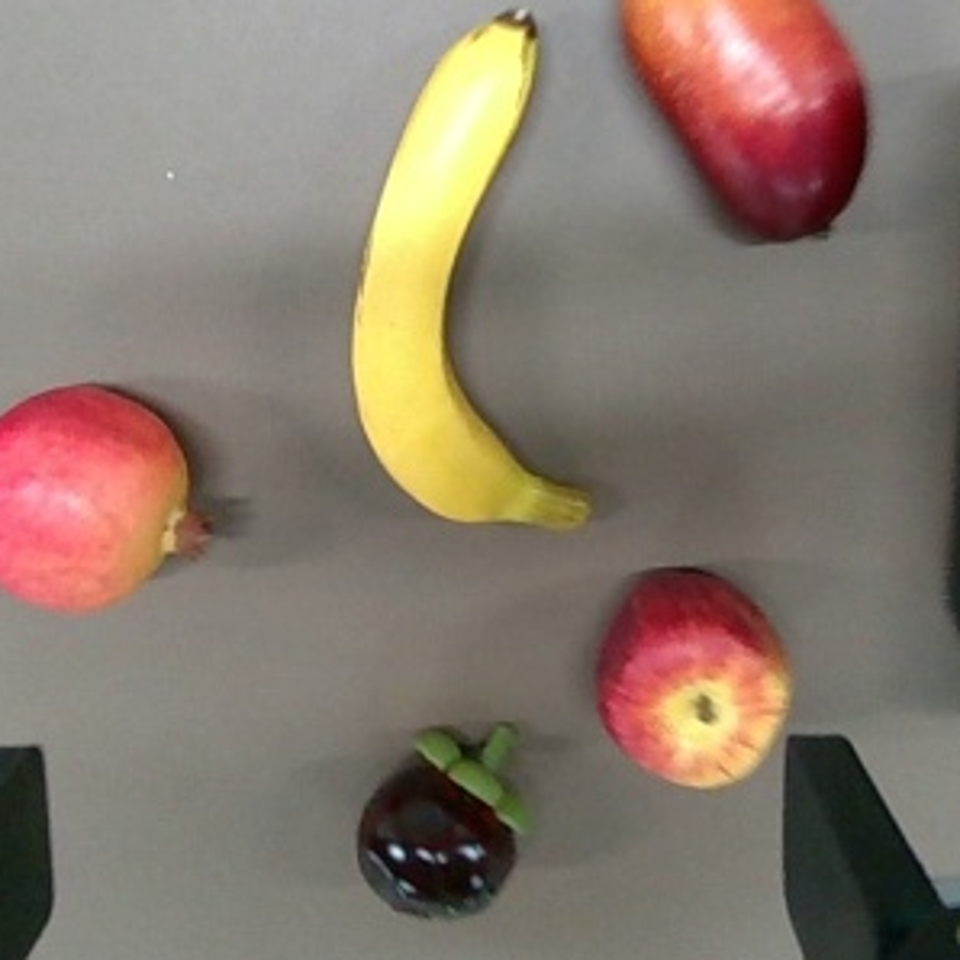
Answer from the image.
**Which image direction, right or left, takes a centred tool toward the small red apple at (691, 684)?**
right

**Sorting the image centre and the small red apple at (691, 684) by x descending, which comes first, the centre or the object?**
the object

